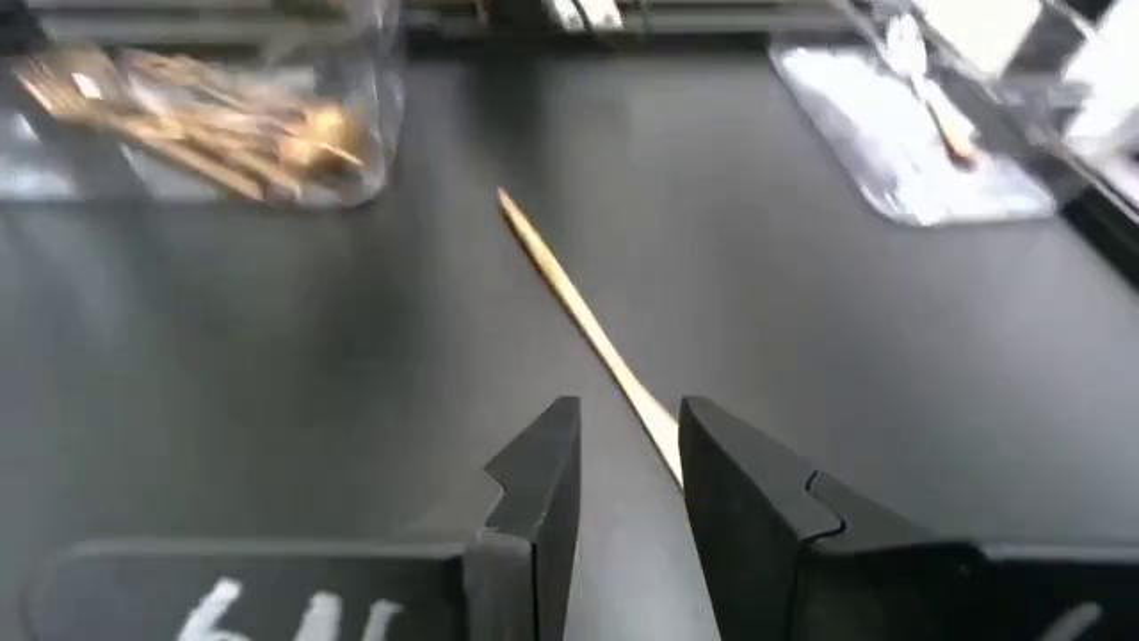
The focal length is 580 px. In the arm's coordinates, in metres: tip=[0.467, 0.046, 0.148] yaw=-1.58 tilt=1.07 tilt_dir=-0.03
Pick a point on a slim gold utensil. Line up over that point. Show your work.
Slim gold utensil: at (659, 421)
Going straight down, the gripper lands at: (588, 618)
Gap right in the image: about 0.034 m
Gap up in the image: about 0.086 m
Image right, in the arm's axes = (cos(yaw), sin(yaw)) = (cos(-1.58), sin(-1.58)) = (-0.009, -1.000)
Image up, in the arm's axes = (-sin(yaw), cos(yaw)) = (1.000, -0.009)
Move = gap right * image right + gap up * image up = 0.034 * (-0.009, -1.000) + 0.086 * (1.000, -0.009) = (0.086, -0.035) m
Target = tip + move = (0.467, 0.046) + (0.086, -0.035) = (0.553, 0.011) m
Length of the move = sqrt(0.086^2 + (-0.035)^2) = 0.093 m
Already lined up (within 0.02 m)? 0.093 >= 0.02, so no
